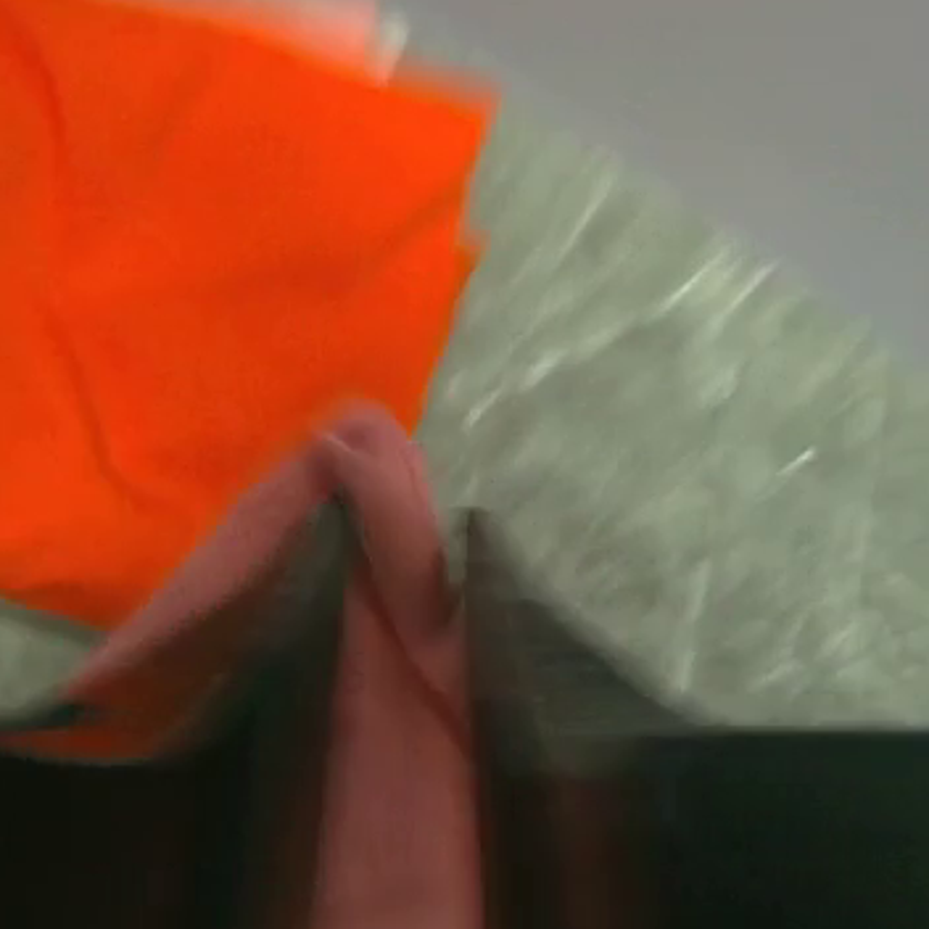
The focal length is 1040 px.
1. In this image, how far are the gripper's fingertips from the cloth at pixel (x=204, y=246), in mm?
208 mm
